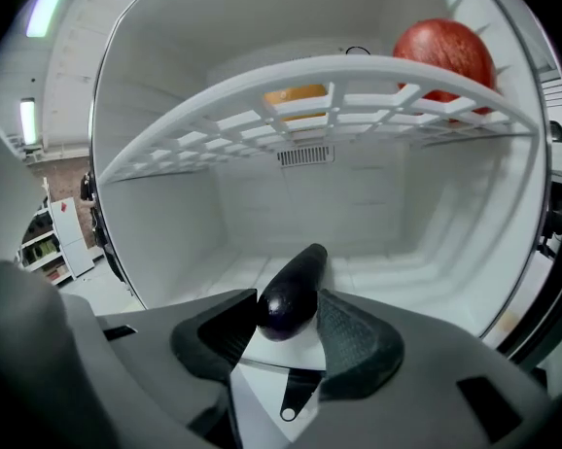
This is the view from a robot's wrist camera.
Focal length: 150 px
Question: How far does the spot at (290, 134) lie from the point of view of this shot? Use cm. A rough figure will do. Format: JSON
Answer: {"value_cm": 11}

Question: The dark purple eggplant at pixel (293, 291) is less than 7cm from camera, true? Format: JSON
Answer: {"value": false}

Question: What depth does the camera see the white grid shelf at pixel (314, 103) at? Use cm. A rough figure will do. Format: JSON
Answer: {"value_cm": 6}

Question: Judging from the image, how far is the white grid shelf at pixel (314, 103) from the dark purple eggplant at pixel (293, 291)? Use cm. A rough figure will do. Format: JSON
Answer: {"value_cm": 12}

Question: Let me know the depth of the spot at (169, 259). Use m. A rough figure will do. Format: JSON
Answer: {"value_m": 0.17}

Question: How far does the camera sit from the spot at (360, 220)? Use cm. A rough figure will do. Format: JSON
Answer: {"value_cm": 23}

